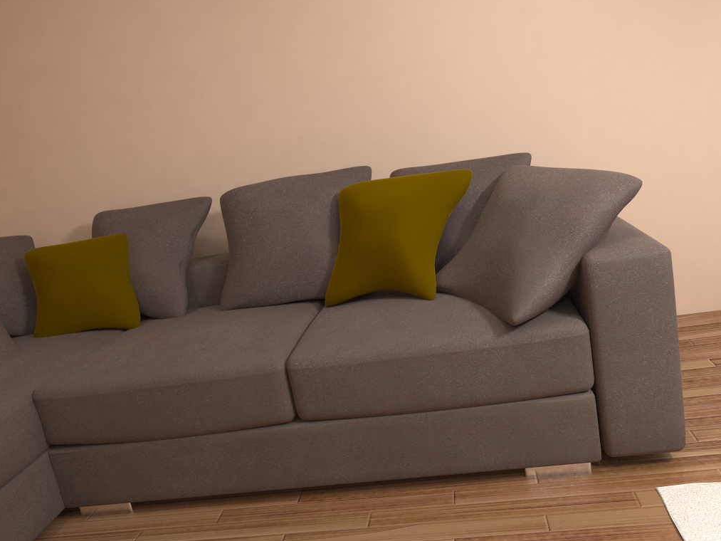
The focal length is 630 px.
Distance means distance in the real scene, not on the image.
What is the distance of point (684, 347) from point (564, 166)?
106cm

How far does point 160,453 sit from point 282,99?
195 cm

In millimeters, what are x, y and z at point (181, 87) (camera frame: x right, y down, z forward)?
(-986, -1007, 3467)

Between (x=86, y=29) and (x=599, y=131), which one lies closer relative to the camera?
(x=599, y=131)

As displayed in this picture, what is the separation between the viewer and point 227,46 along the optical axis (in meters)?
3.38

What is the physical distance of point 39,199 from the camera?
3745 mm

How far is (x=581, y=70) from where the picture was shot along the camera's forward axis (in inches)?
125

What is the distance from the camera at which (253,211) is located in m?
2.95

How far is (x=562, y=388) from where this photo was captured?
2.07 metres

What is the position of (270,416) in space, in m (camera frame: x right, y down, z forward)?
(-0.32, 0.52, 2.24)

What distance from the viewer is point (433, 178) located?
2.58m

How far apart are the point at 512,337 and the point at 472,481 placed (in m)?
0.57

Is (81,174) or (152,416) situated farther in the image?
(81,174)

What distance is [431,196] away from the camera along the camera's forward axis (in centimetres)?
252

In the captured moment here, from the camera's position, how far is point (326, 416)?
2.21 meters

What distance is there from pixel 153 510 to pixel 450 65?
248 centimetres

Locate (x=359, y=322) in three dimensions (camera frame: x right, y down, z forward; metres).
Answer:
(0.00, 0.20, 2.39)

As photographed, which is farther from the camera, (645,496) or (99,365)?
(99,365)

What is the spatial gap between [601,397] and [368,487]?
2.91 ft

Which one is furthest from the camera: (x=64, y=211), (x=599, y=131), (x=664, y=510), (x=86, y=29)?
(x=64, y=211)

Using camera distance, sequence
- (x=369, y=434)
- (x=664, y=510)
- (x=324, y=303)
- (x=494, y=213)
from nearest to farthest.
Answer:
(x=664, y=510) < (x=369, y=434) < (x=494, y=213) < (x=324, y=303)

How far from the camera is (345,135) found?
341cm

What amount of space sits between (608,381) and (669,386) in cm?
19
